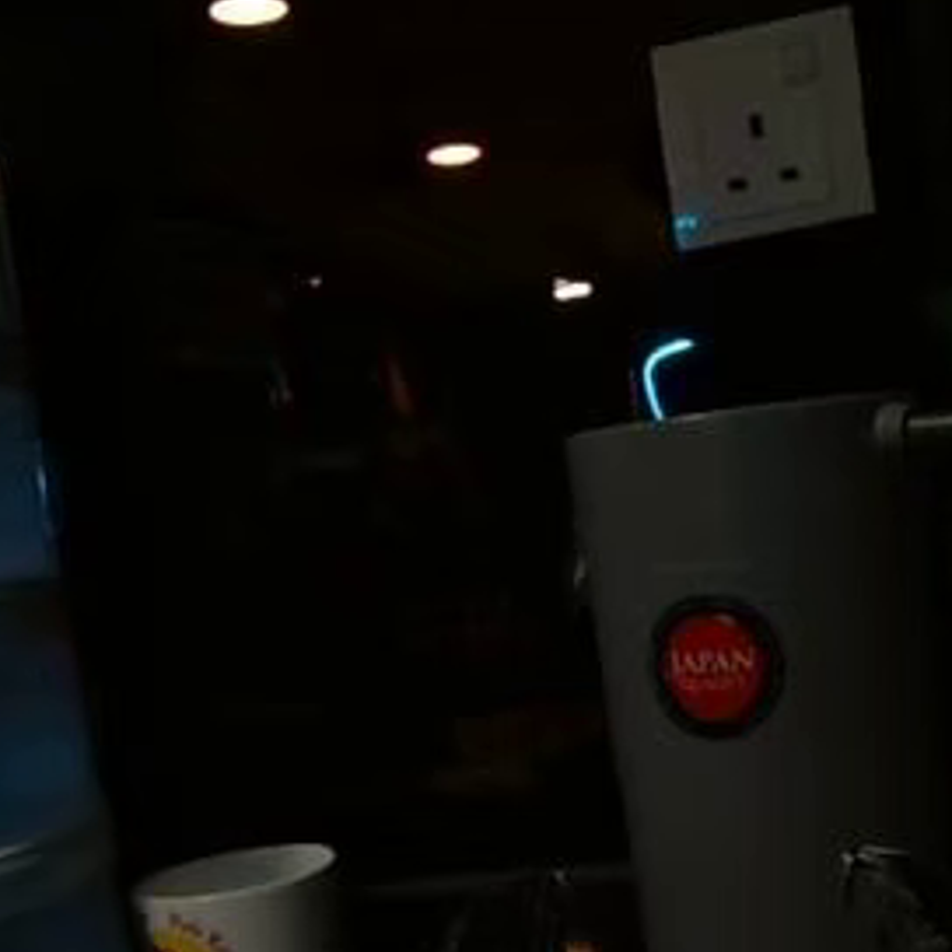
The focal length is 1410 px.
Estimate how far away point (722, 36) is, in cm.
57.0
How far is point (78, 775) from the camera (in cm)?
60.1
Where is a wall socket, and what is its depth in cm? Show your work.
Pixel: (761, 124)
Edges: (744, 28), (781, 231)
Apparent size = √((781 - 744)² + (231 - 28)²) = 206 px
True size ≈ 8.1 cm
Depth = focal length × true size / apparent size = 1410 × 8.1 / 206 = 55.4 cm
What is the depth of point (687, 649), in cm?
46.5
